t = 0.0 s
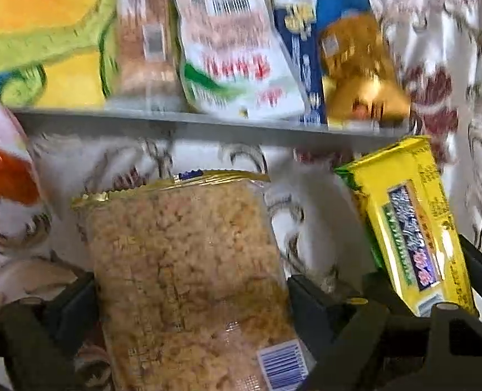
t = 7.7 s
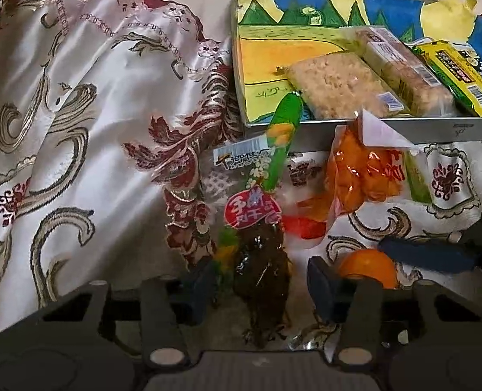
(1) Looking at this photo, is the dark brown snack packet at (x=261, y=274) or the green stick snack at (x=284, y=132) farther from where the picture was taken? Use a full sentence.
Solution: Between the dark brown snack packet at (x=261, y=274) and the green stick snack at (x=284, y=132), the object deeper in the scene is the green stick snack.
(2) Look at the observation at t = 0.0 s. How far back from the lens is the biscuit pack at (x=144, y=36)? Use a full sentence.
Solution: The biscuit pack at (x=144, y=36) lies at roughly 26.3 cm from the camera.
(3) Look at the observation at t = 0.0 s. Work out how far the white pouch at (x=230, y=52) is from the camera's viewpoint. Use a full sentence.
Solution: The camera is separated from the white pouch at (x=230, y=52) by 30.2 cm.
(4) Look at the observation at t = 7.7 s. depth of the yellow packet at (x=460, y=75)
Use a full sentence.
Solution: The yellow packet at (x=460, y=75) is at a depth of 25.6 cm.
